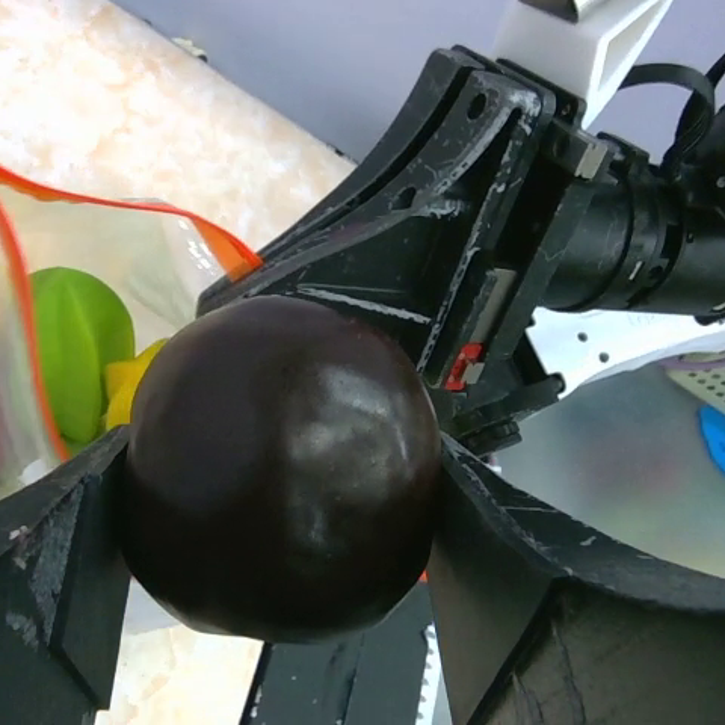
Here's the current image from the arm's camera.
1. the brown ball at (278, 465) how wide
About 5.4cm.
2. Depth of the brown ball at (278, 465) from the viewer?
Estimated at 10.2cm.
